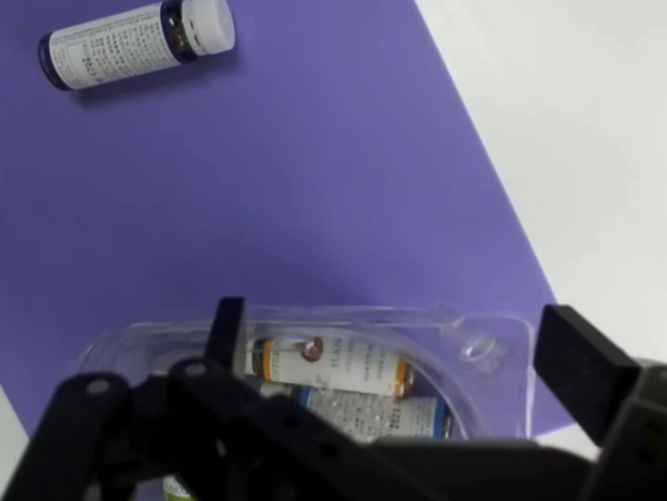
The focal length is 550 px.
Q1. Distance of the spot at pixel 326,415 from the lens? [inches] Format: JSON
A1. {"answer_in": 8.6}

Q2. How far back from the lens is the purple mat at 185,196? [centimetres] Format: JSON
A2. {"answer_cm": 24.3}

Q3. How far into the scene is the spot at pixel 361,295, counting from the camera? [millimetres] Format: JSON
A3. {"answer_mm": 237}

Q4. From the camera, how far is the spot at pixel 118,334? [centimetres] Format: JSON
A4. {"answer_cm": 25.5}

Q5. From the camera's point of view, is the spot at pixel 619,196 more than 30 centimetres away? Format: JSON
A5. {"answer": false}

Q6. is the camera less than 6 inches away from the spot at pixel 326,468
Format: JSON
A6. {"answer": true}

